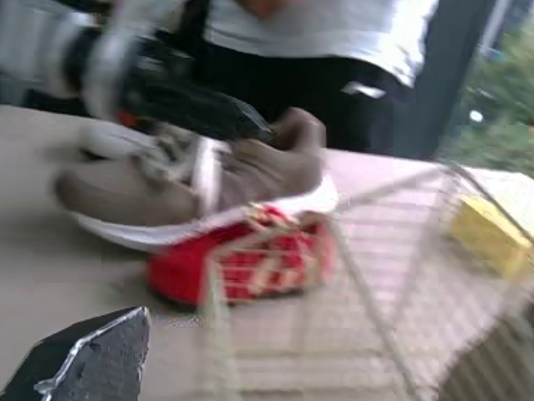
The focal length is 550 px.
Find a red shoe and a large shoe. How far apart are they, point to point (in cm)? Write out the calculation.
Red shoe: at (283, 266), depth ≈ 41.5 cm
Large shoe: at (139, 204), depth ≈ 43.3 cm
Offset across the image ≈ 12.3 cm
Depth offset = 43.3 - 41.5 = 1.8 cm
Total distance = sqrt(offset across the image^2 + depth offset^2) = sqrt(12.3^2 + 1.8^2) = 12.4 cm
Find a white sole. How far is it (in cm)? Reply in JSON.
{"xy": [167, 232], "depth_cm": 44.5}
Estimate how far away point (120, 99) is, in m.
0.342
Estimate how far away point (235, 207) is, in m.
0.466
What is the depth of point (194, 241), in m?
0.411
